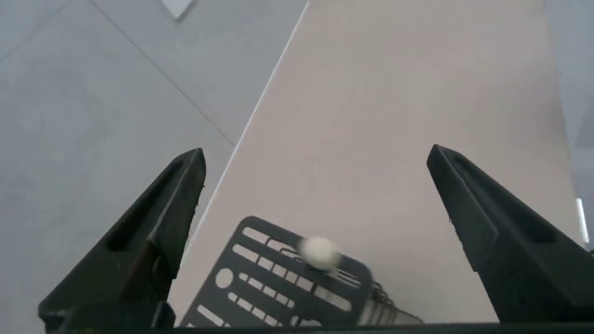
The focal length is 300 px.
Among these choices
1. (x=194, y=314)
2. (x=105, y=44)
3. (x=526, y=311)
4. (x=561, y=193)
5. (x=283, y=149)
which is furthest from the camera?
(x=283, y=149)

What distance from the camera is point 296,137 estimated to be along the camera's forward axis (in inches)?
27.72

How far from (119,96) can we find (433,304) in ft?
1.837

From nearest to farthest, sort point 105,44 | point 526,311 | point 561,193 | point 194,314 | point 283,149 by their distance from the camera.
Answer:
point 526,311
point 194,314
point 561,193
point 105,44
point 283,149

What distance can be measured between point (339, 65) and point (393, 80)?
0.187 m

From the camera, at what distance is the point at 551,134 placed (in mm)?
429

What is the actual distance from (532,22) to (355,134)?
0.389 meters

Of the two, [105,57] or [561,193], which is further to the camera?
[105,57]

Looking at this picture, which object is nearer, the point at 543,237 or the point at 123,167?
the point at 543,237

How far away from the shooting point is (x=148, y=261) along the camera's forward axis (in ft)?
0.260

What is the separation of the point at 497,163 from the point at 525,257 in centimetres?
43.8

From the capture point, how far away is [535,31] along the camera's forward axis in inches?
21.69

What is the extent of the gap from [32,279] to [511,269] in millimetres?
539

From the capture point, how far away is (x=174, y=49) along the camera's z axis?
59.0cm

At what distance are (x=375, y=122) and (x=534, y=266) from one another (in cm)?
55.9

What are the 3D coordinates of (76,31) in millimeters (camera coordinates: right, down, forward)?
(-327, -211, 448)

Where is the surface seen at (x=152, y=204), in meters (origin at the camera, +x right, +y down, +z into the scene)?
(-0.045, 0.010, 0.095)

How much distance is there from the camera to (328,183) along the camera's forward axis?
573 mm

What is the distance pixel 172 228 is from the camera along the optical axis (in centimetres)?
9.3

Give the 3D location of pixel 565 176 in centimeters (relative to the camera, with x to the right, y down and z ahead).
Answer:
(34.9, 0.6, 38.7)

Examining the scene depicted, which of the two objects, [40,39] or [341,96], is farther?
[341,96]

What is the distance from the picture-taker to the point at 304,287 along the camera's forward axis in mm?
237

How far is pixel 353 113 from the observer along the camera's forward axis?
662 mm
